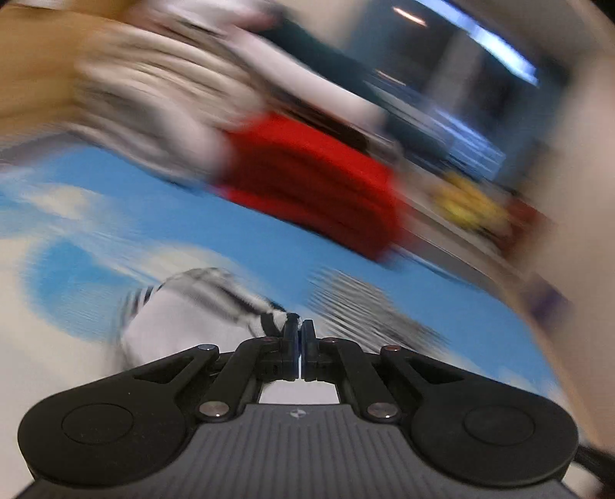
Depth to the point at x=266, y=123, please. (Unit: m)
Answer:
0.717 m.
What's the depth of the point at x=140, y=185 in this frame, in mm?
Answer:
602 mm.
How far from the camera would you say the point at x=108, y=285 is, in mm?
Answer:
351 mm.
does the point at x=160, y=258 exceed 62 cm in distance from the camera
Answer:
No.
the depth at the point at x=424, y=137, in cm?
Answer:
80.6 cm.
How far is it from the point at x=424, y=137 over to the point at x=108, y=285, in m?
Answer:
0.929 m.
